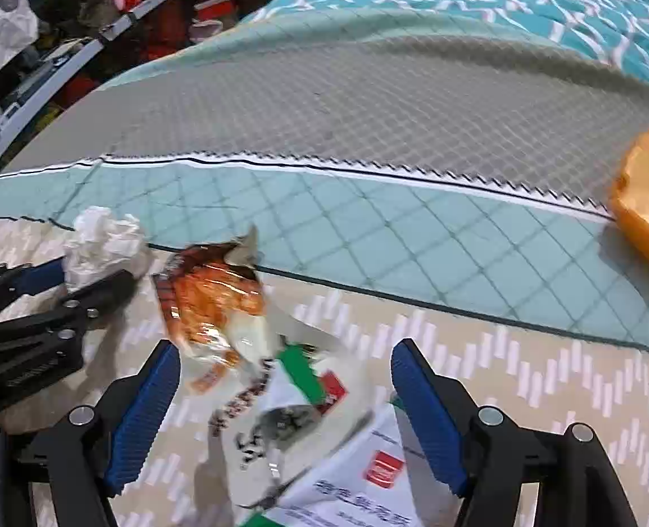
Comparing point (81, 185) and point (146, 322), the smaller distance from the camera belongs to point (146, 322).
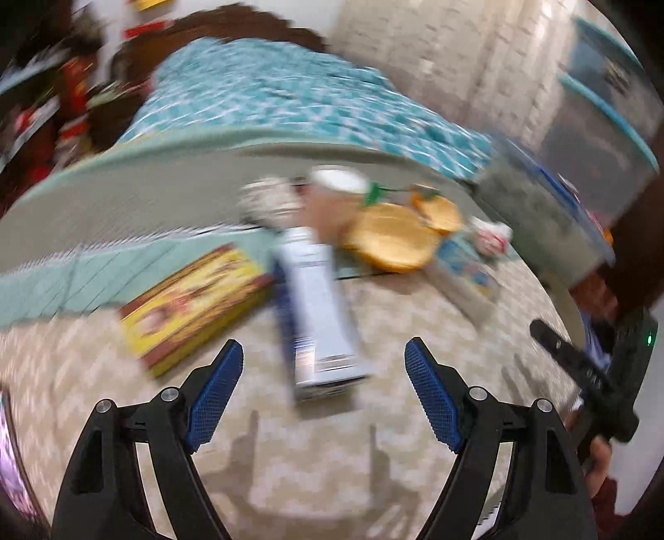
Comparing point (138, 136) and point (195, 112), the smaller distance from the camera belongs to point (138, 136).
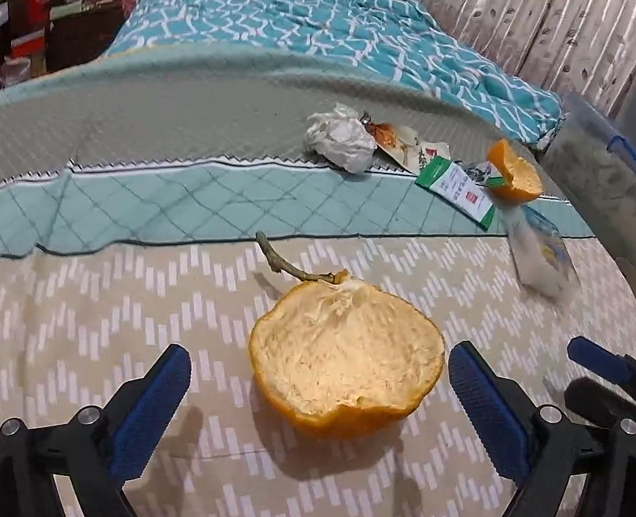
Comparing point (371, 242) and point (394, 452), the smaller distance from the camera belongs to point (394, 452).
